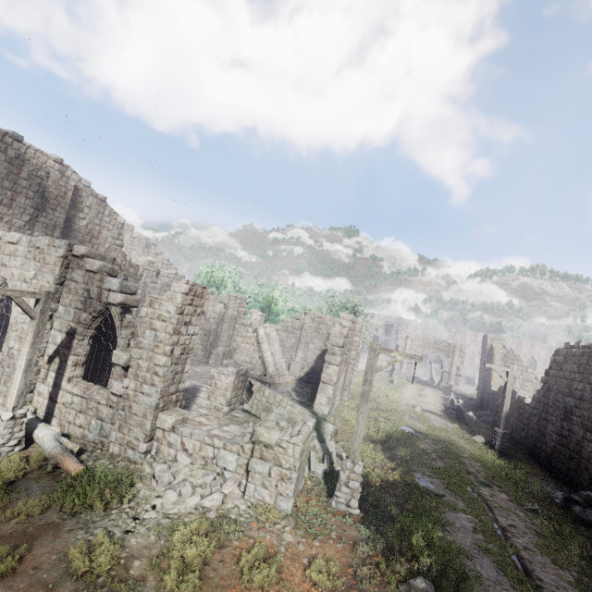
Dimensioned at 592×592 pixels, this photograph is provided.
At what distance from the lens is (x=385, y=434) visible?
14375 mm

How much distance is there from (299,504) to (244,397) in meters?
8.10

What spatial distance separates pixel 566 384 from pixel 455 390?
2222cm

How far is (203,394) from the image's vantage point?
16.1 metres

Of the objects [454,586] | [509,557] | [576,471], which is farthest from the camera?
[576,471]

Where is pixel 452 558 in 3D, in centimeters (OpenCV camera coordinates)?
(382, 640, 722)

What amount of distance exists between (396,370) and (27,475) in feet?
124

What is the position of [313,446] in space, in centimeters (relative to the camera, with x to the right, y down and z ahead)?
(62, 548, 1079)

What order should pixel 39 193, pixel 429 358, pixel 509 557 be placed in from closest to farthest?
pixel 509 557 → pixel 39 193 → pixel 429 358

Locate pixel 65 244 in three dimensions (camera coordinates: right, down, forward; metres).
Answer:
(-8.52, -1.90, 10.93)

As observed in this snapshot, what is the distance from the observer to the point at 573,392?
14859mm

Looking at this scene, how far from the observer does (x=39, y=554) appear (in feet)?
17.9

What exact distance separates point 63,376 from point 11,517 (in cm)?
525

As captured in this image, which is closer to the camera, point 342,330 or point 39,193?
point 342,330

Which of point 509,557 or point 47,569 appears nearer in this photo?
point 47,569

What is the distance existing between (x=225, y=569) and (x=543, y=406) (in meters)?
19.5

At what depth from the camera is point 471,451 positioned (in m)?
15.1

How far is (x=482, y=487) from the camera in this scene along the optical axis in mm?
11508

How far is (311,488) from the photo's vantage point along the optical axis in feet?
30.0

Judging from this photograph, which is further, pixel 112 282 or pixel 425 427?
pixel 425 427

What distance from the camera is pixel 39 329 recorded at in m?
8.80

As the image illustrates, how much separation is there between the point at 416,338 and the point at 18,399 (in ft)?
126

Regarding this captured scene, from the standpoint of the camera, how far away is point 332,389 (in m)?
14.7
